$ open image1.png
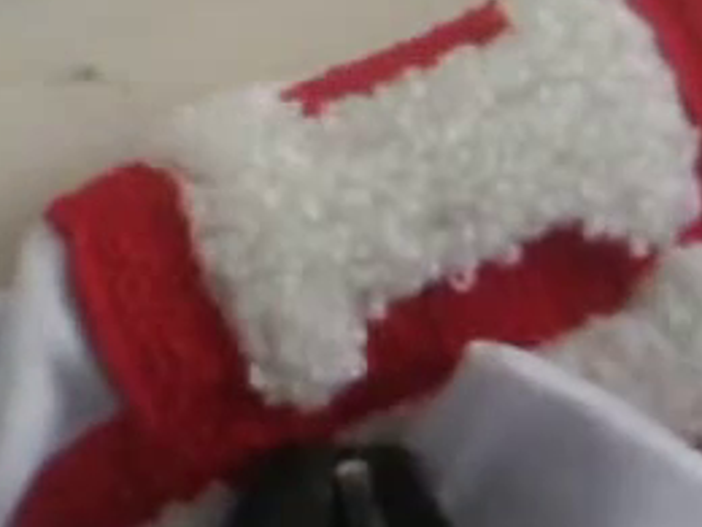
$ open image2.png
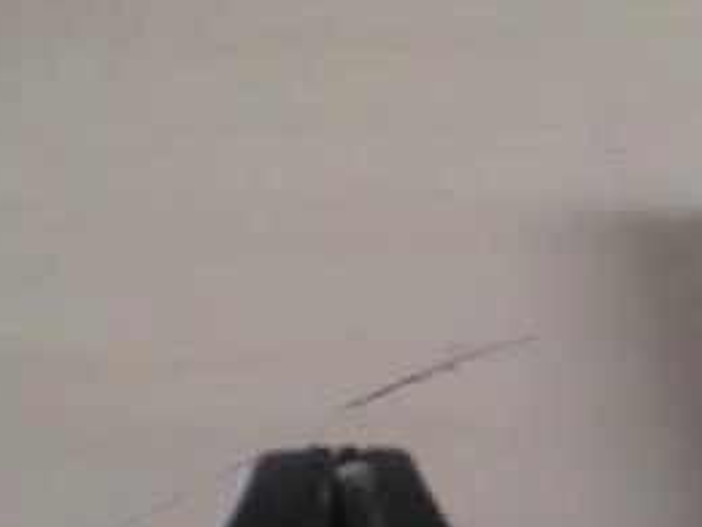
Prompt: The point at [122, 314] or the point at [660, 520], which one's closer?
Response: point at [660, 520]

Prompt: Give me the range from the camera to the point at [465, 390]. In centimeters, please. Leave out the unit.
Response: 39.2

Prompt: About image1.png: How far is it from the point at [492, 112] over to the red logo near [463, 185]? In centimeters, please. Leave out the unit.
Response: 0.8

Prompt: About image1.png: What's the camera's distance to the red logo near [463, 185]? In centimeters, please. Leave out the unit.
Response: 11.9

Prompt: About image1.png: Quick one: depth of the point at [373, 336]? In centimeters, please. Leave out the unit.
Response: 11.8

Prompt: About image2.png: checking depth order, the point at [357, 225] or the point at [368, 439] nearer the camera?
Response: point at [368, 439]

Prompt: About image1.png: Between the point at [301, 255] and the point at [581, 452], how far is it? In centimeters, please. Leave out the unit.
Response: 3.0

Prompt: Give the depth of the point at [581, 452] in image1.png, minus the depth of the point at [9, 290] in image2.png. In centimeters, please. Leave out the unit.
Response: -31.4

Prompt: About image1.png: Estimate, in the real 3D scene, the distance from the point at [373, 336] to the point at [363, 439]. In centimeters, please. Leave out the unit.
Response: 0.9

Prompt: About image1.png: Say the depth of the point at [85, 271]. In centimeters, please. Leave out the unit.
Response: 11.4

